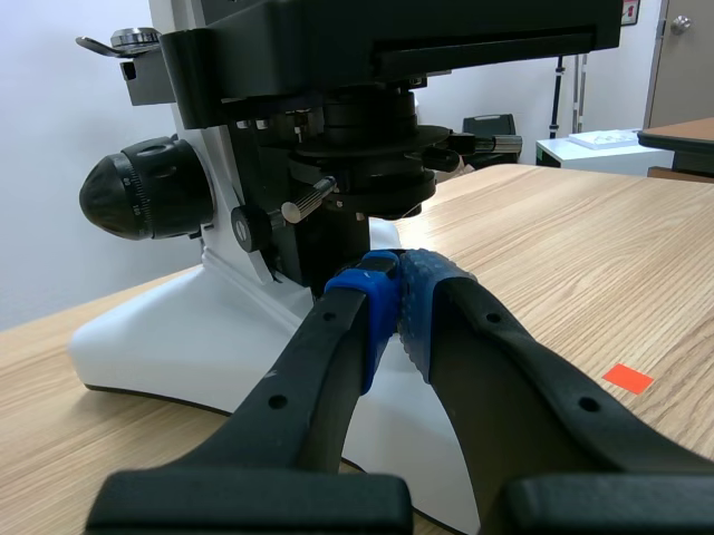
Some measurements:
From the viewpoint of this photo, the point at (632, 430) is 6.1 cm away.
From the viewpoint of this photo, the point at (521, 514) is 4.2 cm away.
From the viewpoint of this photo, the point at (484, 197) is 57.8 cm away.
